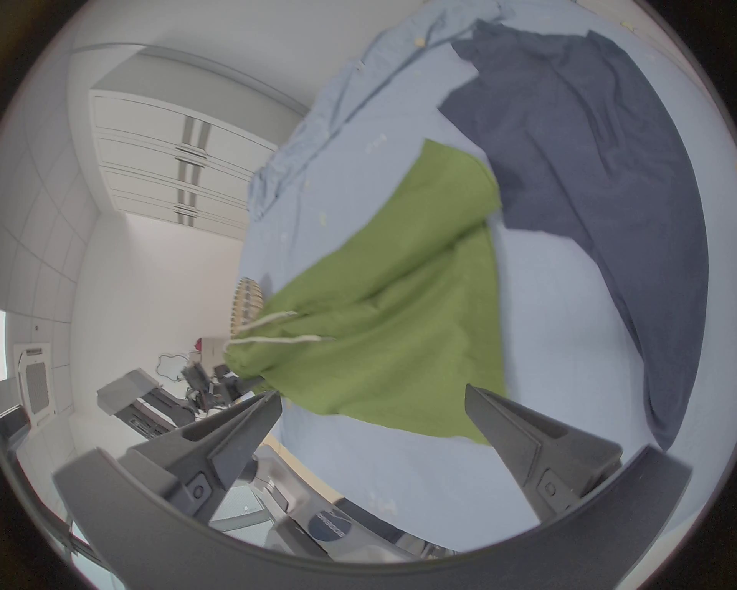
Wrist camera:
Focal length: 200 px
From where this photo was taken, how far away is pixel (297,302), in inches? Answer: Depth: 11.0 inches.
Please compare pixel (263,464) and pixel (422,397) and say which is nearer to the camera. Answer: Pixel (422,397), it seems.
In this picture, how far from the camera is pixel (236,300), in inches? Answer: It's 27.9 inches away.
